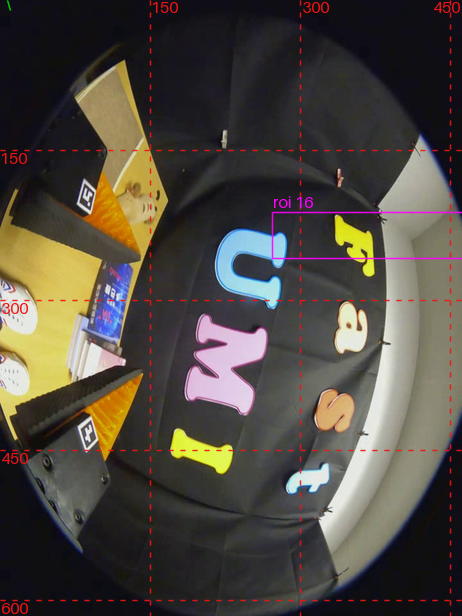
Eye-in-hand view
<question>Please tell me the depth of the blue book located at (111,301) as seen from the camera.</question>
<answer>That's 549 millimeters.</answer>
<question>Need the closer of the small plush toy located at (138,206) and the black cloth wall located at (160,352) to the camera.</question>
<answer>The small plush toy sits closer.</answer>
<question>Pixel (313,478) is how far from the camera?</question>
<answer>Its depth is about 703 millimeters.</answer>
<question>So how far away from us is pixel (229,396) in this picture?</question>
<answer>781 millimeters from the camera.</answer>
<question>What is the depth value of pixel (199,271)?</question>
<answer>It's 879 millimeters away.</answer>
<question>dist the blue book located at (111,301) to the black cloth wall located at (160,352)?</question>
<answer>Close to 341 millimeters.</answer>
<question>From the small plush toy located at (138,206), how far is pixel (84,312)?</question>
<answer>About 386 millimeters, straight-line.</answer>
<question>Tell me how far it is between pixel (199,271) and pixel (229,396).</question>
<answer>Somewhere around 536 millimeters.</answer>
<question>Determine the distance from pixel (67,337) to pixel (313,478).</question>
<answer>I get 1285 millimeters.</answer>
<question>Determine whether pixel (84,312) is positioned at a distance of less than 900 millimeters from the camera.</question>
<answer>yes</answer>
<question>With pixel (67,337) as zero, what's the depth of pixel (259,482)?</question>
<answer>Pixel (259,482) is farther by 305 millimeters.</answer>
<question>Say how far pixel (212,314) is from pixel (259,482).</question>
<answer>That's roughly 811 millimeters.</answer>
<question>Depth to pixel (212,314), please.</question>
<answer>Somewhere near 843 millimeters.</answer>
